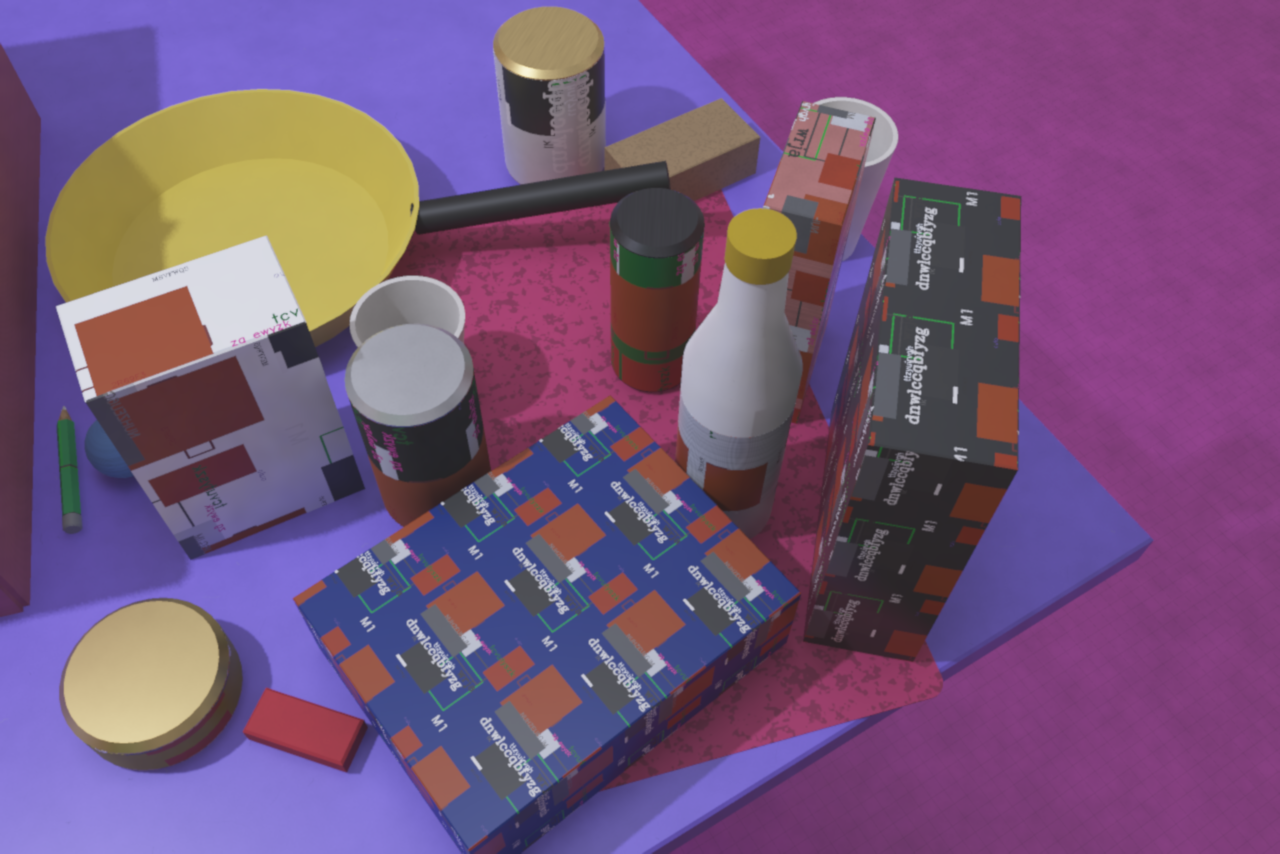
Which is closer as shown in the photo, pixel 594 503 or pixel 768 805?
pixel 594 503

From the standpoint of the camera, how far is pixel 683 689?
56.5cm

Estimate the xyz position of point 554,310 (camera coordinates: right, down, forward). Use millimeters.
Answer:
(-57, -78, 772)

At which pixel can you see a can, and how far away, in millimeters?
[551, 93], 753 millimeters

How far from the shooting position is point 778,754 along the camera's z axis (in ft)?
1.991

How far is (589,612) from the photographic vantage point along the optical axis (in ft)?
1.902

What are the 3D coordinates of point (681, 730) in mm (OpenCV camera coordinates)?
(22, 162, 612)

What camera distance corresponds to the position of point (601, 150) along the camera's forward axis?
0.824 metres

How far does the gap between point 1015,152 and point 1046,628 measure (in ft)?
3.126

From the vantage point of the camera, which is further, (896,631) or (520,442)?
(520,442)

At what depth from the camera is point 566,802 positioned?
0.566 meters

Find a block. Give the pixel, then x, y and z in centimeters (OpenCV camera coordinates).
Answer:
(306, 729), at (-17.3, 15.7, 59.5)

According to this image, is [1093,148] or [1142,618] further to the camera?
[1093,148]

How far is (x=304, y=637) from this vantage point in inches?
25.18

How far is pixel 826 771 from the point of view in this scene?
1468 millimetres

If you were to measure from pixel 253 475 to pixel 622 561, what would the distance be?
0.211m

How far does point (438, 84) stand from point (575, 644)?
0.515 m

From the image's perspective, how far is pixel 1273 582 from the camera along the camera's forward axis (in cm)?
162.9

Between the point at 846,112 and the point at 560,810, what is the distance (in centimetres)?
39.4
